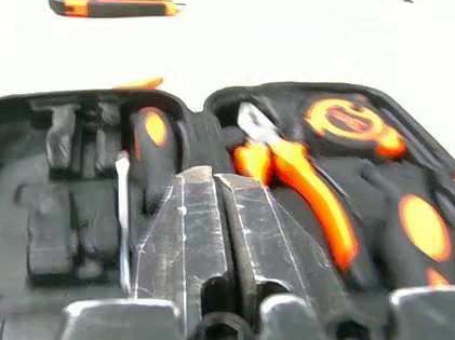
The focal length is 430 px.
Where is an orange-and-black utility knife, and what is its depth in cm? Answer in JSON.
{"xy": [76, 5], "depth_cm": 45.0}
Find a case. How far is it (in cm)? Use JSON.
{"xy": [11, 332], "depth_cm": 16.2}
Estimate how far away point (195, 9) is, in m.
0.49
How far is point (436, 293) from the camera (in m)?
0.05
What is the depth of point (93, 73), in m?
0.36
